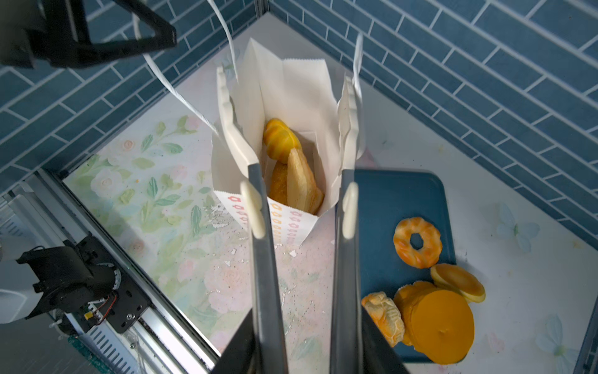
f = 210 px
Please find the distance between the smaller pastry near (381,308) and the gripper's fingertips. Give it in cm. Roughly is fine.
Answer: 35 cm.
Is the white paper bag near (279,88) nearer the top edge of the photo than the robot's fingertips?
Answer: Yes.
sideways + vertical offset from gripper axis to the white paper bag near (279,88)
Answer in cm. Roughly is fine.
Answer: 3 cm to the left / 8 cm up.
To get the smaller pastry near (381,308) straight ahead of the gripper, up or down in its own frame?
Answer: Down.
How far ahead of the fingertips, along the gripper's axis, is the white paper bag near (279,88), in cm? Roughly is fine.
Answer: 28 cm.
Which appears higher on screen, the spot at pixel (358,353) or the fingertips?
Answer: The fingertips.
